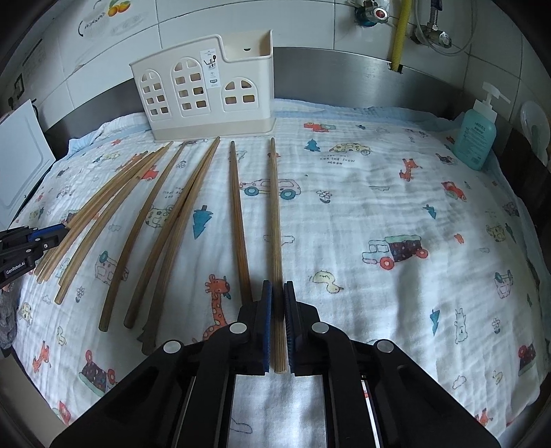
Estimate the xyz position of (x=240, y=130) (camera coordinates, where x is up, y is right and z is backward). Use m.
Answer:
(0.135, -0.045, -0.250)

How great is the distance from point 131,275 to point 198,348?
0.350 feet

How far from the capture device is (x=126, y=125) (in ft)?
1.071

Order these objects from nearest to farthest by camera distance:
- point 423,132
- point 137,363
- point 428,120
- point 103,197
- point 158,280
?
point 137,363
point 158,280
point 103,197
point 423,132
point 428,120

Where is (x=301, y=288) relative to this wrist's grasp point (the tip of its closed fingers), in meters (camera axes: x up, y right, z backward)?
(0.003, 0.016, 0.000)

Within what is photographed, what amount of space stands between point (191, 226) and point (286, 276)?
0.086 meters

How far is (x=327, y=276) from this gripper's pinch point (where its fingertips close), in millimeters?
35

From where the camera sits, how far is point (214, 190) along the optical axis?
188 mm

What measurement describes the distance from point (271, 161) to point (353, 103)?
26.2cm

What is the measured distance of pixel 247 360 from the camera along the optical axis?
0.062 metres

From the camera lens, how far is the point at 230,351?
6.3 centimetres

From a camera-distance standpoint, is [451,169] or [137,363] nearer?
[137,363]

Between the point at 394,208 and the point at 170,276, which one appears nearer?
the point at 170,276

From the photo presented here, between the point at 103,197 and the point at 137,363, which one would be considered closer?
the point at 137,363

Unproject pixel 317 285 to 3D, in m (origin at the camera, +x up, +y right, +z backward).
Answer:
(-0.032, 0.027, -0.130)

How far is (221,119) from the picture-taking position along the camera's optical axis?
0.779 feet

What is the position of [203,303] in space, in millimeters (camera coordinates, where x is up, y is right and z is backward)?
(-44, -45, -125)

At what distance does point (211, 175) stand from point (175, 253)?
0.306ft

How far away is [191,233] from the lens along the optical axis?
158mm

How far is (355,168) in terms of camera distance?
204 mm

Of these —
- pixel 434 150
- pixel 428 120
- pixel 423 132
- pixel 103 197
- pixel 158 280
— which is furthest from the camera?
pixel 428 120

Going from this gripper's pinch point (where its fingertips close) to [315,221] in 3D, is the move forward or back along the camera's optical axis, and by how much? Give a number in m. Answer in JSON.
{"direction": "forward", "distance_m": 0.033}

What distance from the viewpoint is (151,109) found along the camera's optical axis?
230 millimetres

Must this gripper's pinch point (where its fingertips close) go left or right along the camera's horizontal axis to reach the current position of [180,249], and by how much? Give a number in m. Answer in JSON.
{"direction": "left", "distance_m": 0.072}

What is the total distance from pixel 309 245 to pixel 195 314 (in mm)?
90

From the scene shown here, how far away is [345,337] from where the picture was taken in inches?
2.61

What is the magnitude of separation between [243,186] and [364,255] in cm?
12.1
